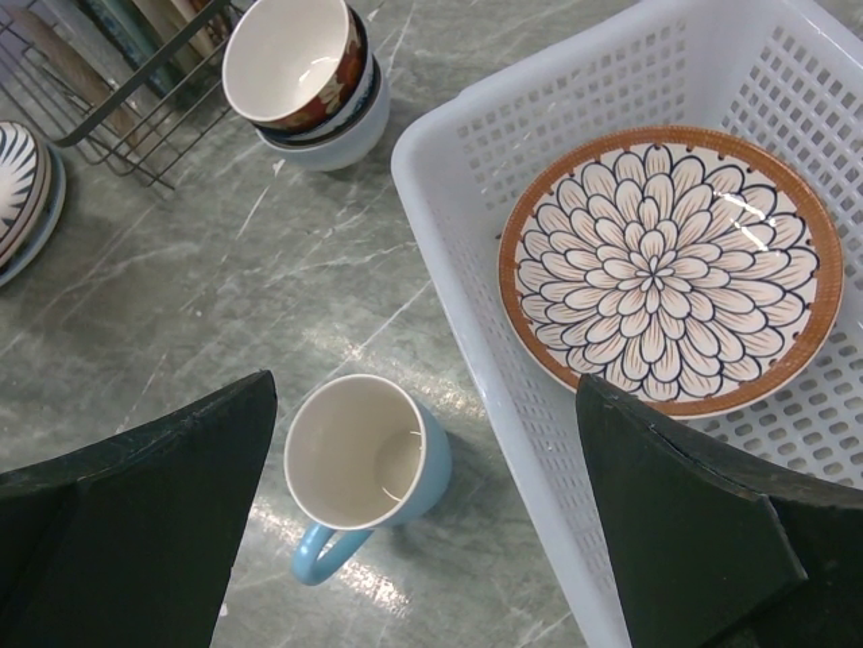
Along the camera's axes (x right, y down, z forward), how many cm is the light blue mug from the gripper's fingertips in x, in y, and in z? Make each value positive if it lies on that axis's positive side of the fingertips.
(-4.5, 6.9, 20.7)
